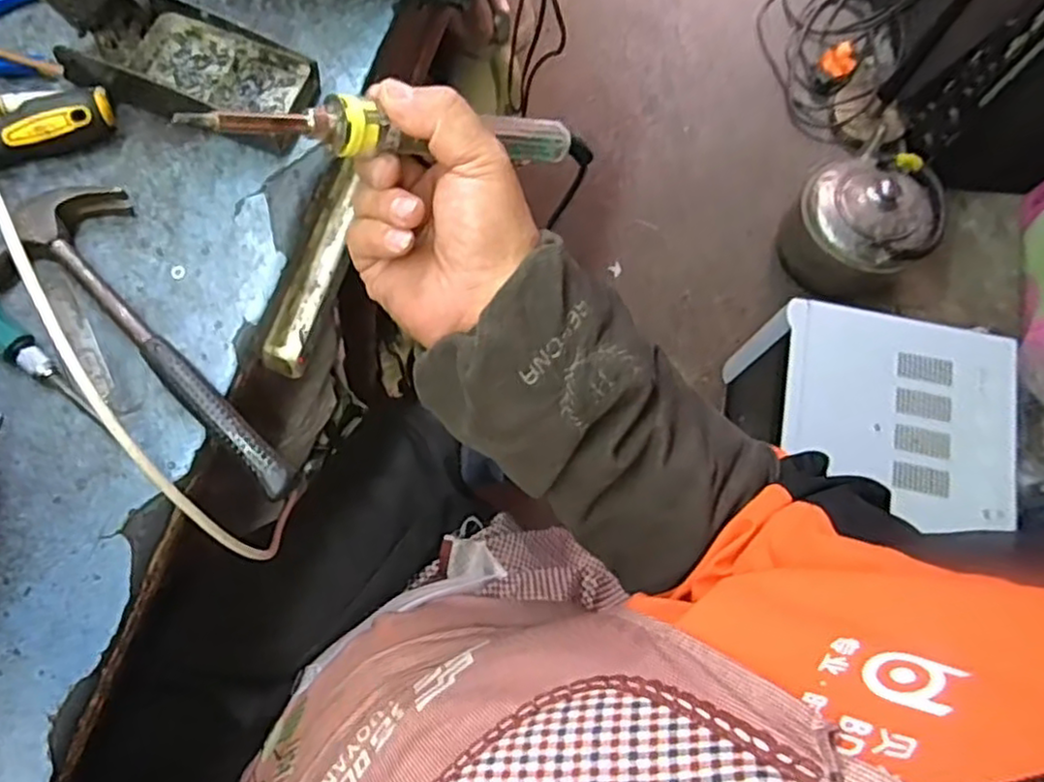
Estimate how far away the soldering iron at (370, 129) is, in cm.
34.5
